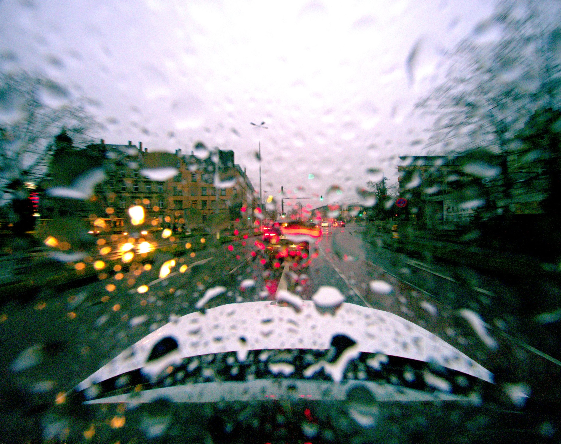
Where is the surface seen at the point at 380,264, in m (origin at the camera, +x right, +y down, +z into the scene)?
(3.40, 1.52, 7.43)

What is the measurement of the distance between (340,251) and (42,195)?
93.7 feet

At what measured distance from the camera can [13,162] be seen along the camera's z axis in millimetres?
16482

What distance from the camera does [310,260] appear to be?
305 inches

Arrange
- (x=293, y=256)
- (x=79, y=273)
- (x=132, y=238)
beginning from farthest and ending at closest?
(x=132, y=238) → (x=293, y=256) → (x=79, y=273)

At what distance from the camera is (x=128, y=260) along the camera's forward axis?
7483 millimetres

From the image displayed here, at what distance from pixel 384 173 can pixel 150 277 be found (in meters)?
13.4

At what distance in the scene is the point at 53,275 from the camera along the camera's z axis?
5531 mm

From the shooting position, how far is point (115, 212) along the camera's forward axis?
48.7 meters

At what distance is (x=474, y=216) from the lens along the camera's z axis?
14375 mm

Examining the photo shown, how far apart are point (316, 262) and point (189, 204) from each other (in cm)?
5118

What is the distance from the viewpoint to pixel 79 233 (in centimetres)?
3304

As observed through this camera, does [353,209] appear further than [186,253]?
Yes

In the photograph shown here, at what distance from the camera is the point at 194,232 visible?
29.0 meters

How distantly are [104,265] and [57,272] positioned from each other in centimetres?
110

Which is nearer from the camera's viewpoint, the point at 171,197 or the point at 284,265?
the point at 284,265

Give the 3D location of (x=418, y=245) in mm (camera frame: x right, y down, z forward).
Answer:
(7768, 1396, 12125)

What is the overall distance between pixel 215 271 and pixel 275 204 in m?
3.10

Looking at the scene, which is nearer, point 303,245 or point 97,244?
point 303,245

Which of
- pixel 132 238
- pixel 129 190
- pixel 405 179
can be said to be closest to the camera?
pixel 405 179

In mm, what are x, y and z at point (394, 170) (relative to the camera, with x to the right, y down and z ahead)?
(6936, -3149, 13283)

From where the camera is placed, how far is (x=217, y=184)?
54.2 feet

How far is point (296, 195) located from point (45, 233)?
39767 millimetres
